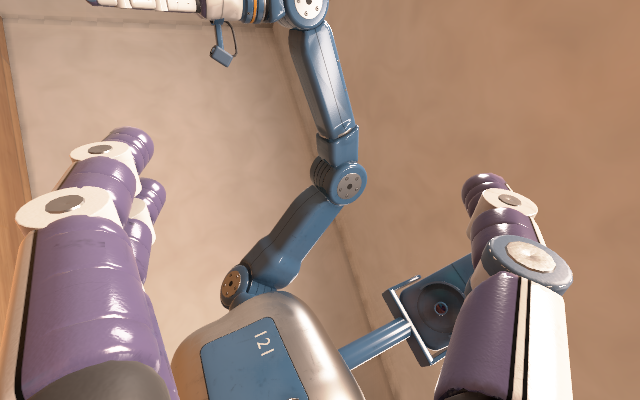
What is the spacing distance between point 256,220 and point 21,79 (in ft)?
8.206

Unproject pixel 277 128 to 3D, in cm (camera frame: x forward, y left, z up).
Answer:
(352.0, 51.7, 87.0)

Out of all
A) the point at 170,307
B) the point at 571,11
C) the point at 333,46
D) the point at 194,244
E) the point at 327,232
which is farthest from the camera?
the point at 327,232

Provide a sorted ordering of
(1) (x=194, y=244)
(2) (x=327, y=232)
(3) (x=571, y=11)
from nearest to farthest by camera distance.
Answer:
1. (3) (x=571, y=11)
2. (1) (x=194, y=244)
3. (2) (x=327, y=232)

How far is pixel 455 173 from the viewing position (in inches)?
73.37

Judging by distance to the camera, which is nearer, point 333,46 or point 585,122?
point 333,46

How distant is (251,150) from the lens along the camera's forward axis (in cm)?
332.1

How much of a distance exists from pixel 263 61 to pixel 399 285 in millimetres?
3743

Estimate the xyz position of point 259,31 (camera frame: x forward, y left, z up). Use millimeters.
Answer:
(3799, 794, 2212)

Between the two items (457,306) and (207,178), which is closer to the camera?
(457,306)

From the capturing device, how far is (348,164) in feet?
1.846

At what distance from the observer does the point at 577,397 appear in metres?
1.508

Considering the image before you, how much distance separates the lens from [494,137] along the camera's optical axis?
5.228 ft

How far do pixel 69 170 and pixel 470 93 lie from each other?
193.0 cm

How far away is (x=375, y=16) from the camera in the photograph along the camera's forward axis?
85.91 inches

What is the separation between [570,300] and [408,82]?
1585 millimetres

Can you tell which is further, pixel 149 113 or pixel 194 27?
pixel 194 27

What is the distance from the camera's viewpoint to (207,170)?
307.7cm

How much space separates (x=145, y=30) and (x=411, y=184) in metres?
3.342

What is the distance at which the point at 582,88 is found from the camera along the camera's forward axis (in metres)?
1.223

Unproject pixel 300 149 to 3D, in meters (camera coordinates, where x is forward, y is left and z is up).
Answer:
(3.562, 0.240, 0.622)

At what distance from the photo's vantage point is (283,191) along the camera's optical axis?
10.939 ft

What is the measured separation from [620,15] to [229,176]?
117.44 inches
